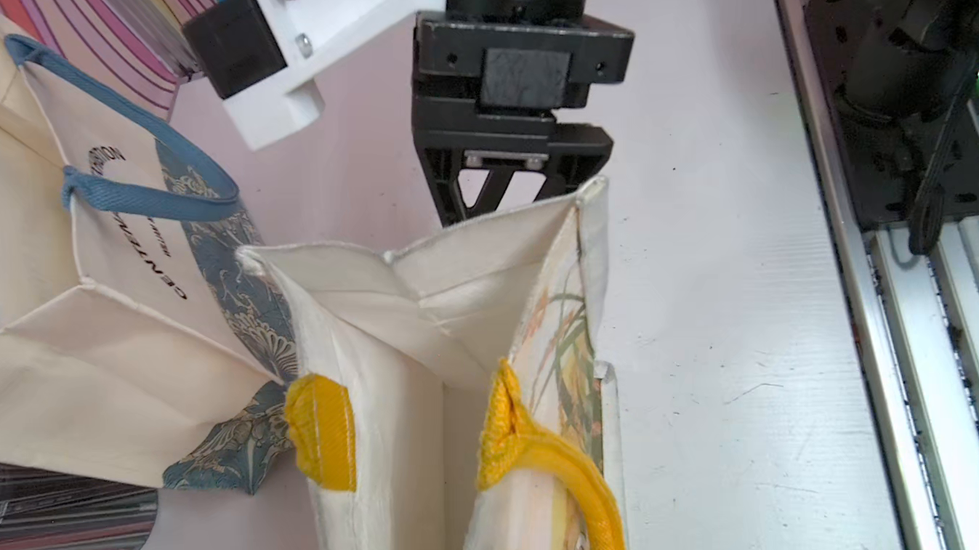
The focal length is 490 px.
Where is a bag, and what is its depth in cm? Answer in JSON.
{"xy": [105, 353], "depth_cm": 26.7}
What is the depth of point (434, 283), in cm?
19.7
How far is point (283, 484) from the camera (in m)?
0.431
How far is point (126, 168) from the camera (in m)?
0.425
